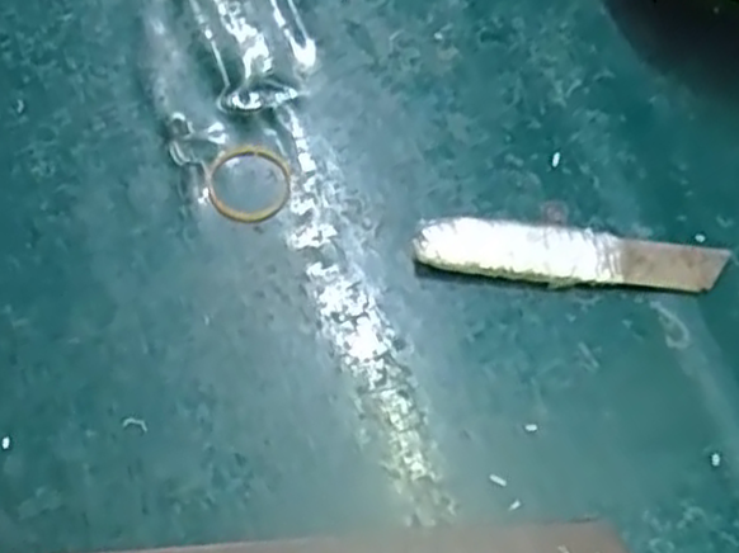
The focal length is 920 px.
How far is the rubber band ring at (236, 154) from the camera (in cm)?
33.0
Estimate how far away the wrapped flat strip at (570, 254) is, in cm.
31.5
